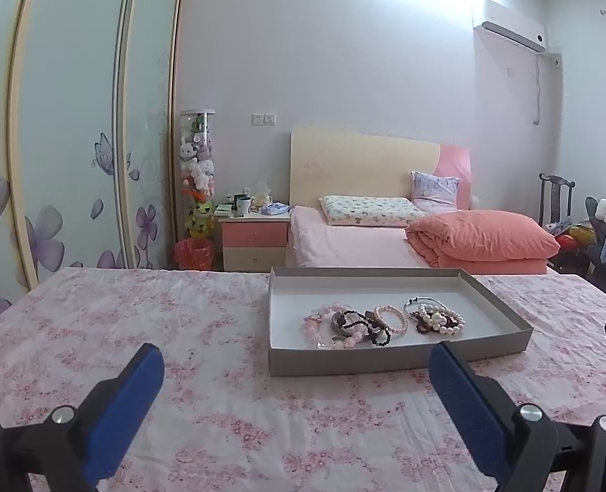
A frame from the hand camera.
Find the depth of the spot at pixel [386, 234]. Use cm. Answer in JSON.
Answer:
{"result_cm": 183.8}
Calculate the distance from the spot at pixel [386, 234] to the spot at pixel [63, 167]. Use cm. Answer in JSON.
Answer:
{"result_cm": 166.5}
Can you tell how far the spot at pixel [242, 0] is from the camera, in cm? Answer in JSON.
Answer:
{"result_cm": 191.8}
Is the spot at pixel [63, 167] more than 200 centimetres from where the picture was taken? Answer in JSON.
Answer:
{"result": false}
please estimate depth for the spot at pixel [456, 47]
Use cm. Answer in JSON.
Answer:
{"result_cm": 215.0}
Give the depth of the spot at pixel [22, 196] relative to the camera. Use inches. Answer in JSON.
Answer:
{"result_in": 28.0}
